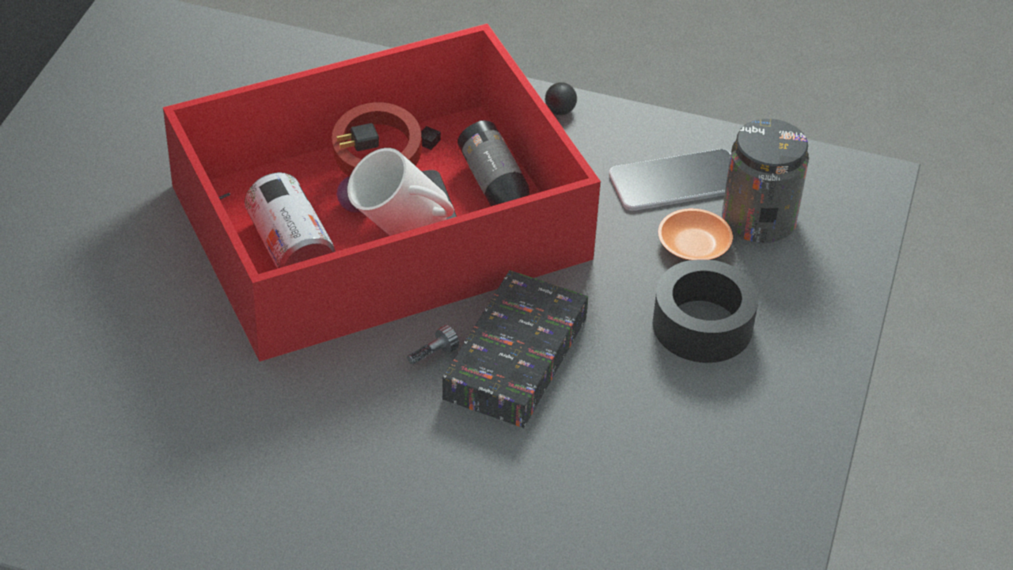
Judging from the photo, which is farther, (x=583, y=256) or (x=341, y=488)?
(x=583, y=256)

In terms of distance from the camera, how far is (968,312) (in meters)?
3.50

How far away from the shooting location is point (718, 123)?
7.808 feet

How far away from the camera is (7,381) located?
2049 millimetres

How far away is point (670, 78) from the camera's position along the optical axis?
393.2 cm

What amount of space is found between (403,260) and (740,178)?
398 millimetres

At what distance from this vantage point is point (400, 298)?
2109 millimetres

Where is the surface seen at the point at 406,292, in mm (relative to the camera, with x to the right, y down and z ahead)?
(-108, 8, 2107)

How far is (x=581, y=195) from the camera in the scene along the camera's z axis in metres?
2.12

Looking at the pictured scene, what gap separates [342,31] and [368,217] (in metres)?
1.91

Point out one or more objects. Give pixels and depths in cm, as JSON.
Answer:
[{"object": "plug", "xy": [361, 138], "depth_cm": 220.8}, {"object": "box", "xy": [515, 348], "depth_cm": 205.7}]

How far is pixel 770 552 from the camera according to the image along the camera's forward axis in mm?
1925

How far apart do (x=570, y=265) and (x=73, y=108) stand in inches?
25.53

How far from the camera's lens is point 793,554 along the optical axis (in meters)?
1.93

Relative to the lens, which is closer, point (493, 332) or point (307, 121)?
point (493, 332)

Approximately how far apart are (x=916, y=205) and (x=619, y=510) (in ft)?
6.22

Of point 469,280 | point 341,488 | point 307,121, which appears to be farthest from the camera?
point 307,121

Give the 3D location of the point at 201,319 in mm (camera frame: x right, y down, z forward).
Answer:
(-332, 38, 2121)
